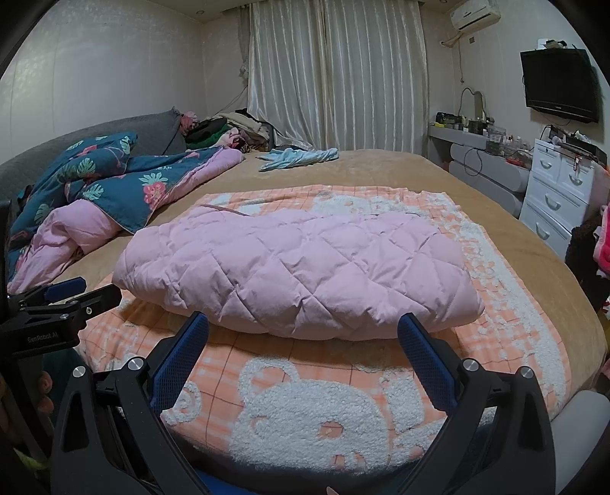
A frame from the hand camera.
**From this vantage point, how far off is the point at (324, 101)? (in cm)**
About 240.4 centimeters.

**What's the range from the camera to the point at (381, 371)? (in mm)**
That's 250 millimeters.

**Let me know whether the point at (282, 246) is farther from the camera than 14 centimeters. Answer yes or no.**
yes

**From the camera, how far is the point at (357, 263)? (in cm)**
Approximately 30.4 centimeters.

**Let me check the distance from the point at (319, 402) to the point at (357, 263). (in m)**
Around 0.184 meters, point to point.

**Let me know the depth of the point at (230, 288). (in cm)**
The point at (230, 288) sits about 28.3 centimeters away.

